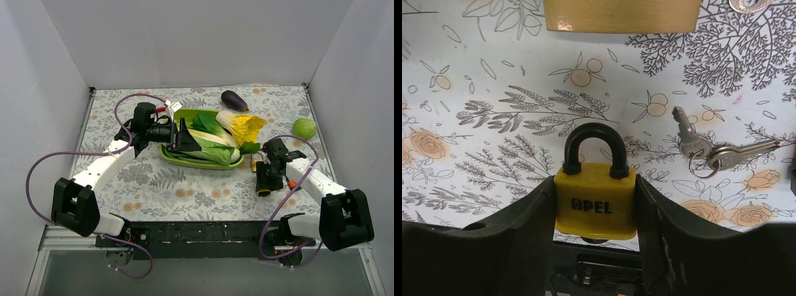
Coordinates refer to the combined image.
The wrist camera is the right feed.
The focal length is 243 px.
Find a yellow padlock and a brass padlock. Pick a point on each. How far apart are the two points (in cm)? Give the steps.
Yellow padlock: pixel (596, 204), depth ≈ 12.7 cm
Brass padlock: pixel (620, 15), depth ≈ 10.0 cm
Gap across the image ≈ 8.5 cm
Depth gap = 12.7 - 10.0 = 2.7 cm
Distance = √(gap across the image² + depth gap²) = √(8.5² + 2.7²) = 8.9 cm
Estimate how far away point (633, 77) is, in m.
0.133
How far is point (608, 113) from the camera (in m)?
0.149
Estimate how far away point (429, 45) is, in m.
0.137
